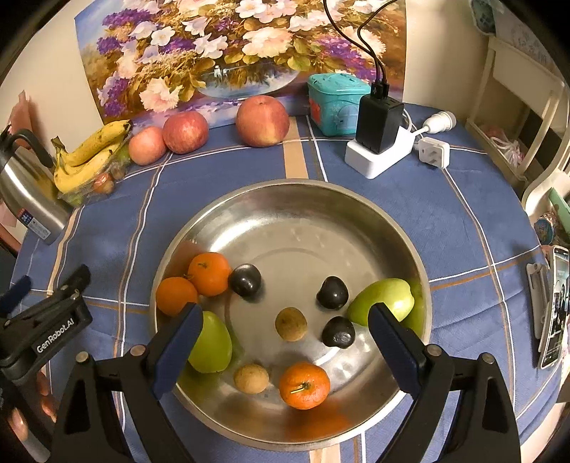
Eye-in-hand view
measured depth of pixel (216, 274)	17.3 centimeters.
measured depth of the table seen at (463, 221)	20.4 centimeters.
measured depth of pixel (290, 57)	25.0 centimeters.
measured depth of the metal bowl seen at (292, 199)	21.5 centimeters.
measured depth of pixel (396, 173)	25.0 centimeters.
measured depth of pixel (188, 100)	29.0 centimeters.
